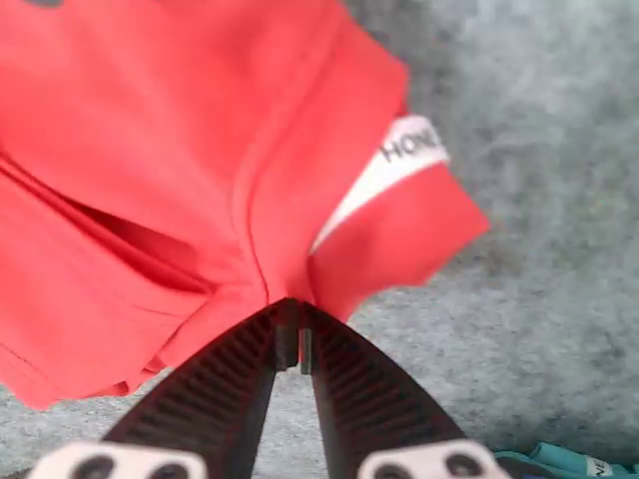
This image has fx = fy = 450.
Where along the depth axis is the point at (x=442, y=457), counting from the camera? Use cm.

7.4 cm

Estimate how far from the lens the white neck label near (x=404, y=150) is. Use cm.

10.6 cm

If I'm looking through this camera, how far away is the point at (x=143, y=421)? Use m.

0.085 m

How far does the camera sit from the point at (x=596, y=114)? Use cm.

10.0 cm

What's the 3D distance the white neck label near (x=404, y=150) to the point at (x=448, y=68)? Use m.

0.020 m

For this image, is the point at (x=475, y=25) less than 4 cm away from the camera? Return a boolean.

false

